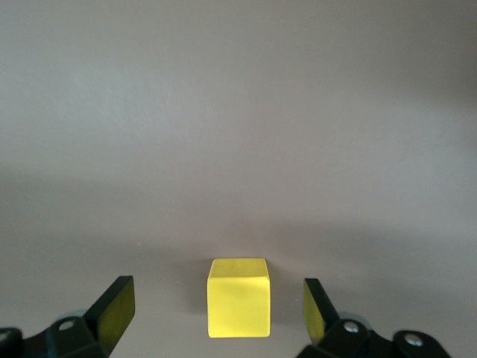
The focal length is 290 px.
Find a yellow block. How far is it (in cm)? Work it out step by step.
Location: (237, 307)
Endpoints: (238, 258), (239, 337)
Apparent span = sqrt((239 - 238)**2 + (337 - 258)**2) = 79 px
True span ~ 6.5 cm
Distance from the camera = focal length * true span / apparent span = 290 * 6.5 / 79 = 23.9 cm
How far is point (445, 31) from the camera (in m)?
0.26
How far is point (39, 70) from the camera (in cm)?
27.3
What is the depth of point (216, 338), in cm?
27.9
